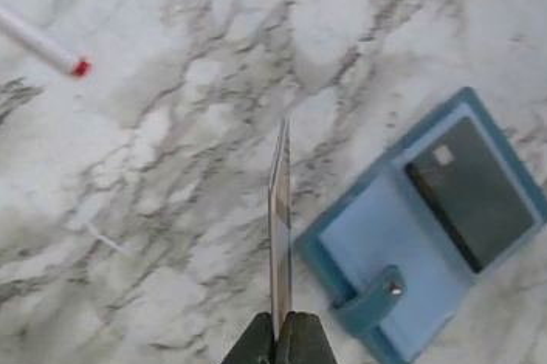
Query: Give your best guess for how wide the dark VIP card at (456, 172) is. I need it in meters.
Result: 0.053 m wide.
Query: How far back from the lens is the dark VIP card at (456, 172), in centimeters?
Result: Maybe 40.9 cm.
